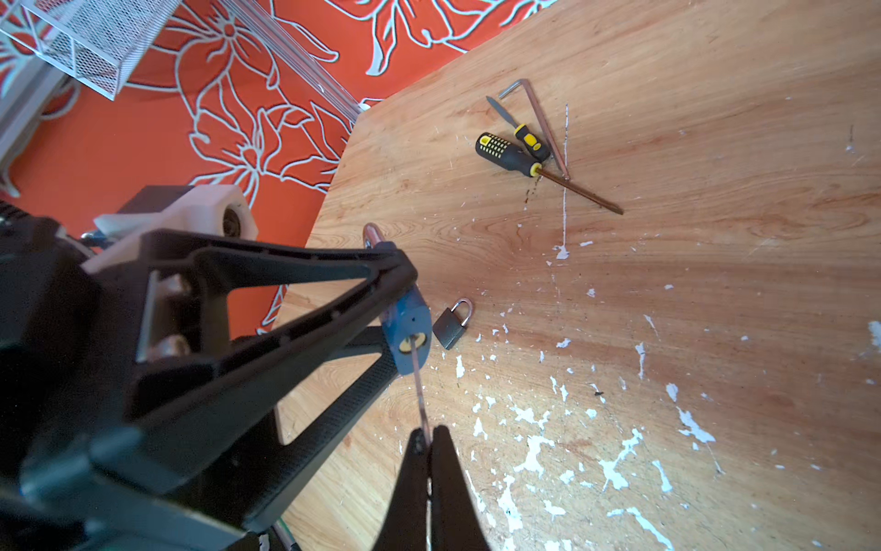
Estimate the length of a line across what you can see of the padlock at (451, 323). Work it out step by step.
Actual size ≈ 5.2 cm
Edge pixels: (438, 341), (470, 300)
Size in pixels = √((470 − 438)² + (341 − 300)²) = 52 px
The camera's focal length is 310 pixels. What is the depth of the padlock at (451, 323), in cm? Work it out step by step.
Depth = focal length × actual size ÷ size in pixels = 310 × 5.2 ÷ 52 = 31.0 cm
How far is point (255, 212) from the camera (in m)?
0.66
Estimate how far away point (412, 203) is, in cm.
47.2
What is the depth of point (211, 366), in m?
0.07
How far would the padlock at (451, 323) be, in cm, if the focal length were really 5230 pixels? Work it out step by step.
Depth = focal length × actual size ÷ size in pixels = 5230 × 5.2 ÷ 52 = 523.0 cm
